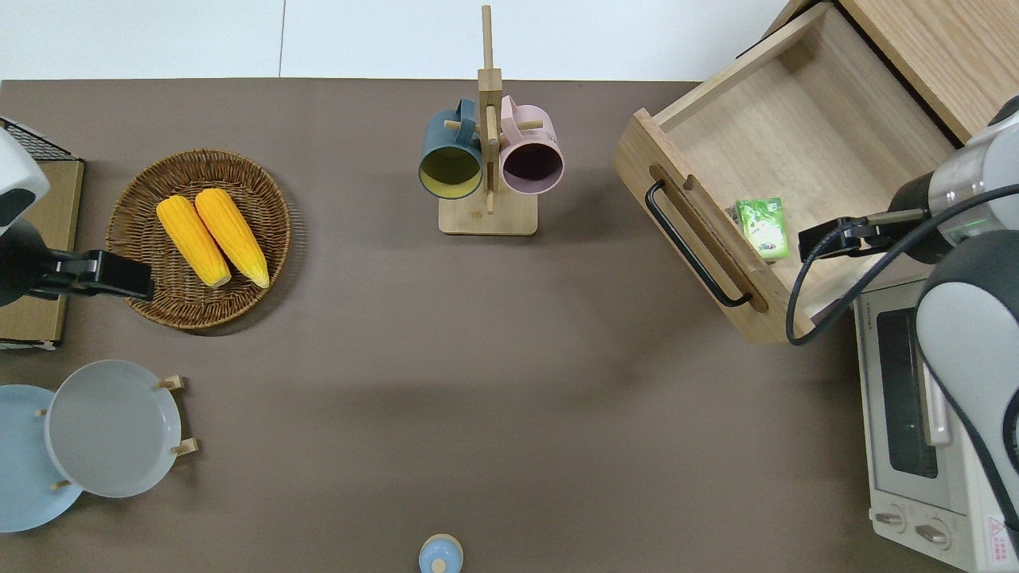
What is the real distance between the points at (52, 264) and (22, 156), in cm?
10.1
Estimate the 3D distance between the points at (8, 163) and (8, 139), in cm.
2.2
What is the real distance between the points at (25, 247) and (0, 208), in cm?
6.0
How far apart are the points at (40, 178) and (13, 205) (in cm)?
2.4
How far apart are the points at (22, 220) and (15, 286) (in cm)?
5.1
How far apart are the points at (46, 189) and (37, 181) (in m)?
0.009
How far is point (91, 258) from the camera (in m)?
0.431
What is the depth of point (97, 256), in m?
0.433
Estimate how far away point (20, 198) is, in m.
0.355
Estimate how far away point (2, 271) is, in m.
0.384
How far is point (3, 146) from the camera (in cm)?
35.4
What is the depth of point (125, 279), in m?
0.456
